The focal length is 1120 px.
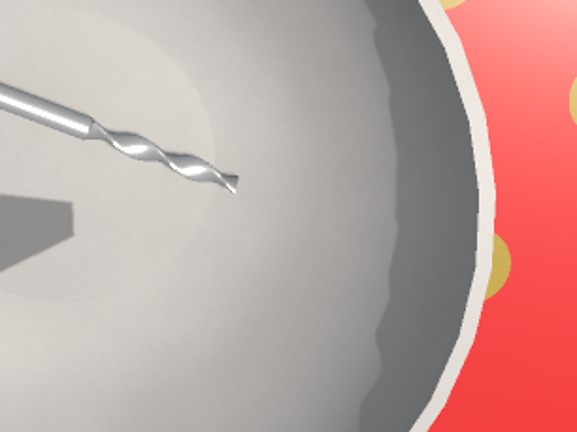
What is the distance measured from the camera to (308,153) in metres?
0.243

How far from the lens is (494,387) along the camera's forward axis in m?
0.280

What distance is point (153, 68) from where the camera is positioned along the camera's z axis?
9.46 inches

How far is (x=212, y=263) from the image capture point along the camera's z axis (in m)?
0.257

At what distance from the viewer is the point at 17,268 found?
25.5 centimetres

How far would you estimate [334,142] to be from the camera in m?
0.238
